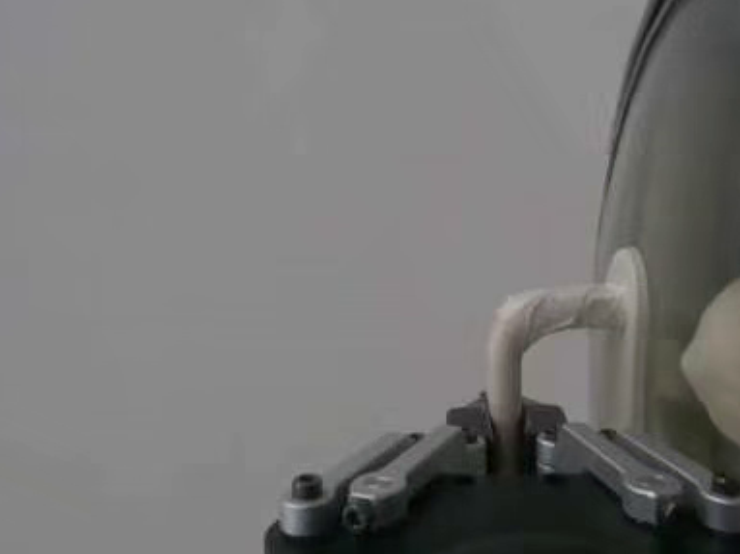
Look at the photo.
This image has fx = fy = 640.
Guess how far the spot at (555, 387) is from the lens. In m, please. I'd estimate 0.561 metres.
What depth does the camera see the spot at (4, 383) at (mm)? That's 569 millimetres.
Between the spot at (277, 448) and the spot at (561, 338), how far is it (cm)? About 26.9 centimetres apart.
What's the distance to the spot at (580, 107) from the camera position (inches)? Somewhere near 21.1 inches.
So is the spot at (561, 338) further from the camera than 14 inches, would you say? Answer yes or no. yes
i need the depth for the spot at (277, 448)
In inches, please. Somewhere near 22.5 inches.
